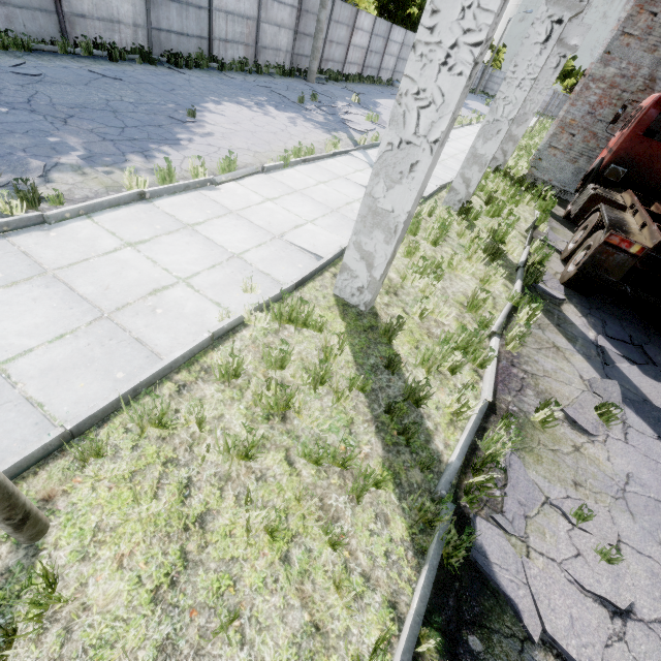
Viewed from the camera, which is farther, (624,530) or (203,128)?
(203,128)

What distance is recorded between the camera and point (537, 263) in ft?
22.9

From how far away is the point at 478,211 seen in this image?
8852mm

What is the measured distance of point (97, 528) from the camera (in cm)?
232

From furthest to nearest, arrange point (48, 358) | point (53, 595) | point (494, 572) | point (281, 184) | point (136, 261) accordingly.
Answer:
point (281, 184), point (136, 261), point (48, 358), point (494, 572), point (53, 595)

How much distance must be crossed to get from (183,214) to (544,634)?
6622 mm

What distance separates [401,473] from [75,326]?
11.9 ft

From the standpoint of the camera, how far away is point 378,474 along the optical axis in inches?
115

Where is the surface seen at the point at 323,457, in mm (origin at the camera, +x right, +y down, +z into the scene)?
(-59, 1107, 2891)

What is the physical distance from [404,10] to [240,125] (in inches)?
1590

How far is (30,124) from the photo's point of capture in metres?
6.41

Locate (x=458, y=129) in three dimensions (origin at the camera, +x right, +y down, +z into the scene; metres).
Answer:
(7.86, -12.37, 20.36)

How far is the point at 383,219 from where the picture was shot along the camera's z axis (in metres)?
4.03

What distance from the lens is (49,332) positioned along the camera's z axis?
10.9 ft

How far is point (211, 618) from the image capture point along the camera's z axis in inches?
84.2

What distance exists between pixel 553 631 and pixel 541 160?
16202mm

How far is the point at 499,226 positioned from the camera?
320 inches

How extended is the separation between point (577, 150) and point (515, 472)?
1498 cm

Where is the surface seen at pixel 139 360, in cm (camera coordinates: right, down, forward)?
(-193, 31, 334)

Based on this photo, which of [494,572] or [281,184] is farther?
[281,184]

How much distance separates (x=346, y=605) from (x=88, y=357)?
312 centimetres

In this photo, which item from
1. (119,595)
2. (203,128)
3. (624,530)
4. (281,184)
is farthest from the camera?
(203,128)
